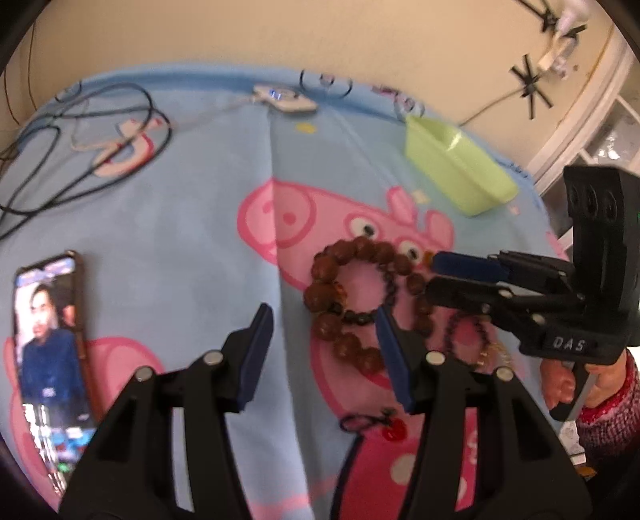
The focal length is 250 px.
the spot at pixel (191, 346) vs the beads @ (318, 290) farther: the beads @ (318, 290)
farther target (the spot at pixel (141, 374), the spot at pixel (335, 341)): the spot at pixel (335, 341)
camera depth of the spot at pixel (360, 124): 319 mm
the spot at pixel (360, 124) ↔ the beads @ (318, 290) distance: 278 mm
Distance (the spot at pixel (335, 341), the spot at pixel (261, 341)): 55 mm
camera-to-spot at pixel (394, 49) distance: 288 mm
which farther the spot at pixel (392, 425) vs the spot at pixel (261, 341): the spot at pixel (392, 425)
